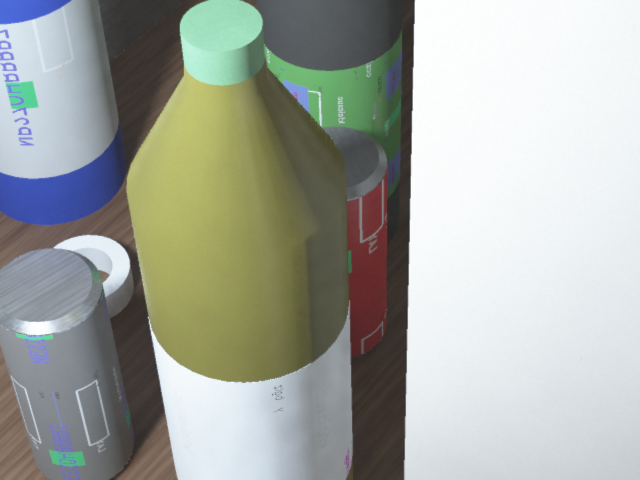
please estimate depth for the point at x=196, y=251 22.6 inches
Depth reading at the bottle at pixel x=245, y=264? 22.6 inches
Which is closer to the camera if you compare the point at x=74, y=410 and the point at x=626, y=381? the point at x=626, y=381
What's the z-distance of the can at pixel x=64, y=365 from the camera? 27.6 inches
Which is at less depth: the point at x=351, y=325 or the point at x=115, y=46? the point at x=351, y=325
Along the viewing direction, how far away is the point at x=33, y=196? 35.0 inches
